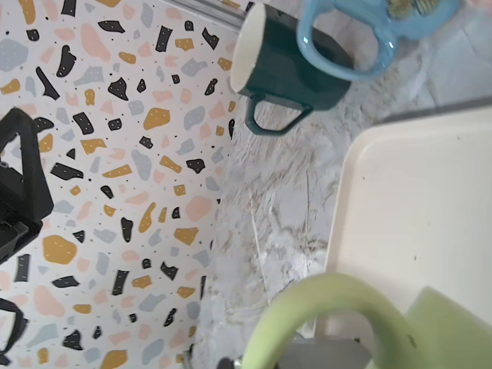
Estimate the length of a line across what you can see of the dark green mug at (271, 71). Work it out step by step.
Actual size ≈ 11.2 cm
Opposite edges: (239, 33), (307, 115)
Size in pixels = √((307 − 239)² + (115 − 33)²) = 107 px
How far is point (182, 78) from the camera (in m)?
0.73
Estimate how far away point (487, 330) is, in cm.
18.2
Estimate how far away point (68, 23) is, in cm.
65.0
